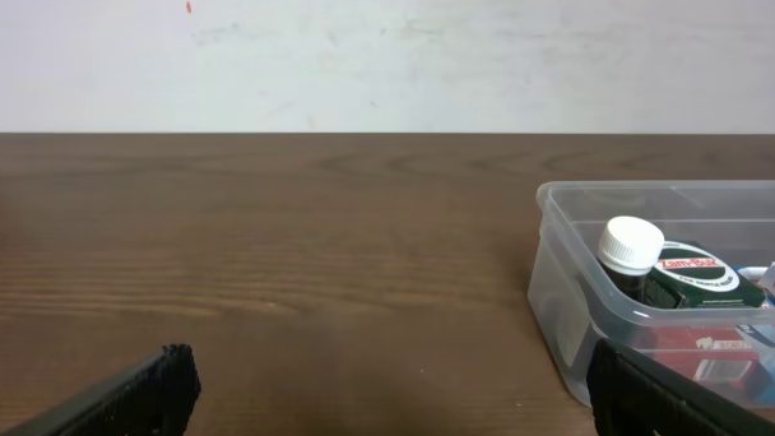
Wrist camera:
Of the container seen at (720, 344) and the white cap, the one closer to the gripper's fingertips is the white cap.
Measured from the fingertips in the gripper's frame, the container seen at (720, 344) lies 182 mm right, 87 mm down and 97 mm forward.
